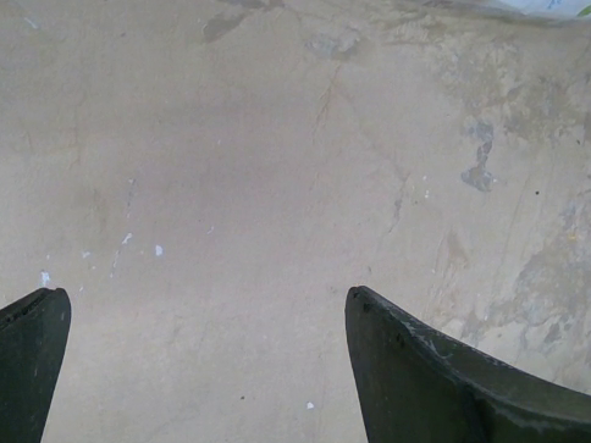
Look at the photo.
Of the spot at pixel <513, 210> and the spot at pixel <226, 308>, the one with the larger depth is the spot at pixel <513, 210>.
The nearer to the camera, of the spot at pixel <562, 99> and the spot at pixel <111, 205>, is the spot at pixel <111, 205>.
Looking at the spot at pixel <460, 204> and the spot at pixel <26, 265>, what sits nearer the lens is the spot at pixel <26, 265>.
